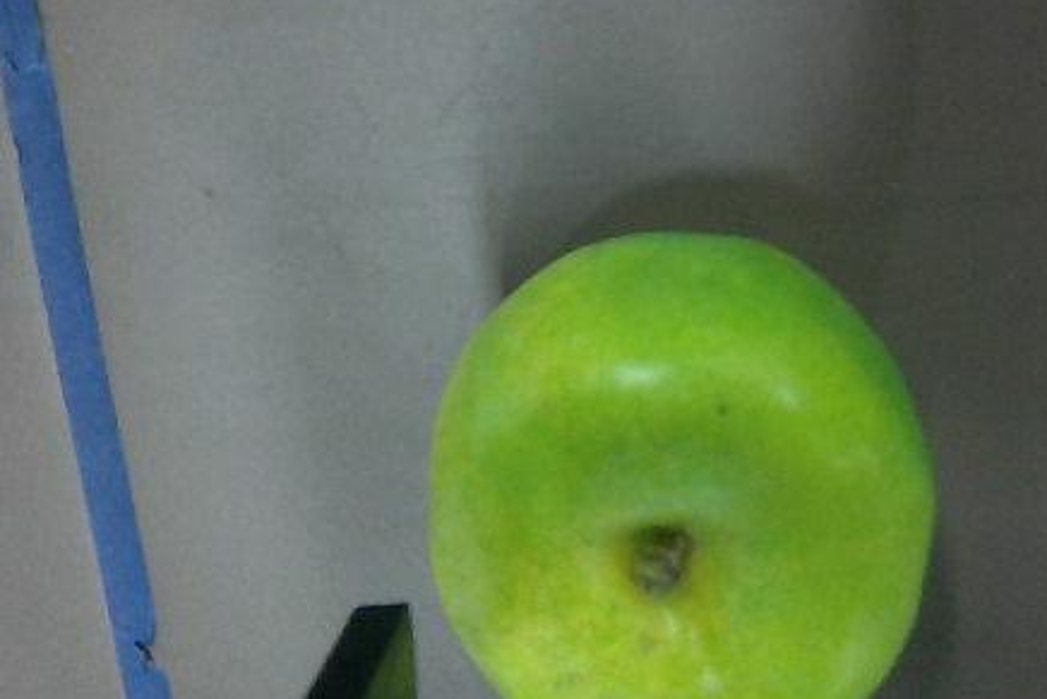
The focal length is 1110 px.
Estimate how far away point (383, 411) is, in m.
0.220
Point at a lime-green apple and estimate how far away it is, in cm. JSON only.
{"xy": [683, 496], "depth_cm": 15.7}
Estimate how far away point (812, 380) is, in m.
0.162
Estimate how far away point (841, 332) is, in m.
0.173
